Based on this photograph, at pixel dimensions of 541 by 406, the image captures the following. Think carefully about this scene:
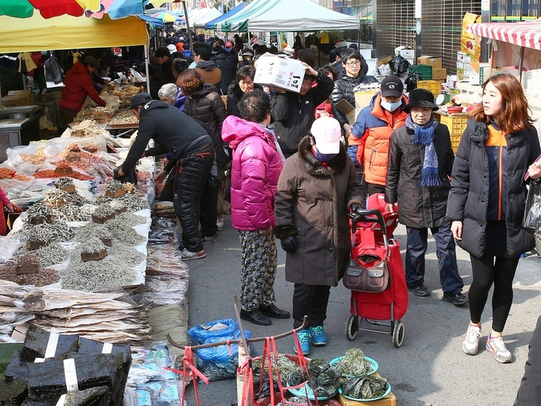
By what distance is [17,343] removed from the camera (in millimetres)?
4290

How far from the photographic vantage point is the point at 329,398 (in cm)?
449

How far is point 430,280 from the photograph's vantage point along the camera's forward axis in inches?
285

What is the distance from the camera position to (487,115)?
5109mm

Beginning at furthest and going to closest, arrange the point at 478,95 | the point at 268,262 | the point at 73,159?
1. the point at 478,95
2. the point at 73,159
3. the point at 268,262

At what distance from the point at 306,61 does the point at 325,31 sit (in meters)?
16.4

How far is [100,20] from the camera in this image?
11.8 meters

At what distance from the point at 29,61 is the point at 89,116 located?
23.0 ft

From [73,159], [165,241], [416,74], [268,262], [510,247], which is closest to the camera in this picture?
[510,247]

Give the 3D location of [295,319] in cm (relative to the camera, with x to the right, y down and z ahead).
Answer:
(19, 88, 560)

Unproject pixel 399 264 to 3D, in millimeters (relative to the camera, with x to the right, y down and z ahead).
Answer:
(956, 455, 5577)

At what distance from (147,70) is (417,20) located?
858 centimetres

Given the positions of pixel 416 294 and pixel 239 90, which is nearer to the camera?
pixel 416 294

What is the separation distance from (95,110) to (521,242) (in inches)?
373

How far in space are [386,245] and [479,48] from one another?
808cm

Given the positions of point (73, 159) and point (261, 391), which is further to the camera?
point (73, 159)

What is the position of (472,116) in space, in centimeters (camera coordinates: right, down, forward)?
(140, -60, 521)

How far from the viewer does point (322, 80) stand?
814 cm

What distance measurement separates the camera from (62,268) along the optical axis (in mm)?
5691

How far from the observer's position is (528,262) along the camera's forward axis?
7.69 metres

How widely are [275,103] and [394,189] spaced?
2.24m

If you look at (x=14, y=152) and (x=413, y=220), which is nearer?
(x=413, y=220)

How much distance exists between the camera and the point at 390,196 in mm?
6645
